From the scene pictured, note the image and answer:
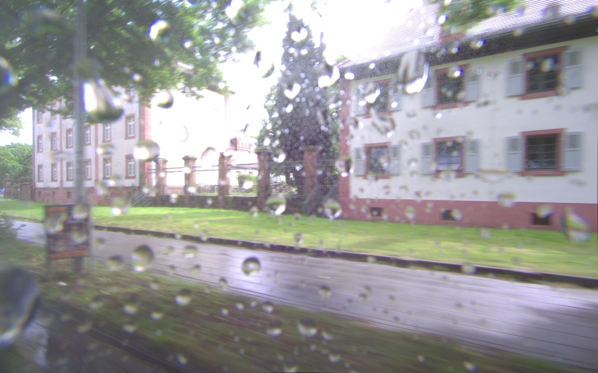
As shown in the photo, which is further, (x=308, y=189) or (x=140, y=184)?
(x=140, y=184)

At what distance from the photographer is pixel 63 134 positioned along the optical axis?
33160mm

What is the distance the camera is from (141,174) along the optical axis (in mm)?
25435

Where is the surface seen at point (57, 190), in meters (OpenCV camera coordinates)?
(-26.81, -0.24, 33.90)

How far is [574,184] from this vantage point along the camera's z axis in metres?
11.2

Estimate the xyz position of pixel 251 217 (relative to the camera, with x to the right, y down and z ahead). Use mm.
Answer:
(-2229, 1130, 14222)

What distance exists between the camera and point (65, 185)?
108ft

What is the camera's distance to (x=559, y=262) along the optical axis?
5244 mm

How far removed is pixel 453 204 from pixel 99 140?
3056 centimetres

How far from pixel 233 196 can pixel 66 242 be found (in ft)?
48.6

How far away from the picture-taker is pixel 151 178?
25335 mm

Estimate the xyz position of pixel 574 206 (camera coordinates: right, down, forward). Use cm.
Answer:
(997, 50, 1110)

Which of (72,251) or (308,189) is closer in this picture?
(72,251)

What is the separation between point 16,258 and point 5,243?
1975 mm

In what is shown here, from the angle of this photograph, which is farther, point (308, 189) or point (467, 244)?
point (308, 189)

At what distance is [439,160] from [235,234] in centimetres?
979

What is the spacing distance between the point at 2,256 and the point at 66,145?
3276 cm

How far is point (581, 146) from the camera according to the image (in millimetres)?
10998

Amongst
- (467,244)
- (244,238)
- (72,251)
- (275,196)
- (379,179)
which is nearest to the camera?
(72,251)

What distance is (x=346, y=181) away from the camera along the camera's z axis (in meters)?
15.8

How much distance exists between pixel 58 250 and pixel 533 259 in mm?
8188

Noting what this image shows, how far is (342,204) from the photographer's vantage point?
15.9 m

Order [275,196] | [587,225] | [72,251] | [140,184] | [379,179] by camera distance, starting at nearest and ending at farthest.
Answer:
1. [72,251]
2. [587,225]
3. [379,179]
4. [275,196]
5. [140,184]
